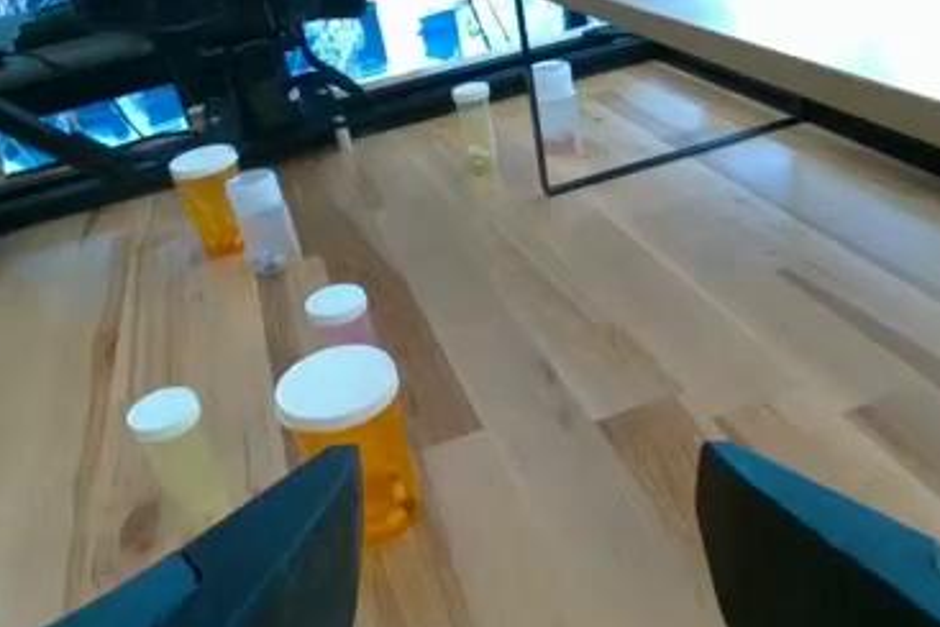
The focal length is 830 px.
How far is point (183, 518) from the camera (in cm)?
35.1
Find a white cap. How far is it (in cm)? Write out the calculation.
Pixel: (336, 387)
Edge pixels: (277, 388), (398, 388)
Size in pixels = 398 - 277 = 121 px
Physical size ≈ 4.5 cm
Distance from the camera = focal length · physical size / size in pixels = 830 · 4.5 / 121 = 30.9 cm
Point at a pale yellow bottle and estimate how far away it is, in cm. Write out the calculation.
Pixel: (167, 413)
Edge pixels: (155, 473), (210, 445)
Size in pixels = √((210 - 155)² + (473 - 445)²) = 62 px
Physical size ≈ 2.2 cm
Distance from the camera = focal length · physical size / size in pixels = 830 · 2.2 / 62 = 29.5 cm
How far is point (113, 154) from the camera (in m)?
0.705
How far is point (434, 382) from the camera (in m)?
0.405
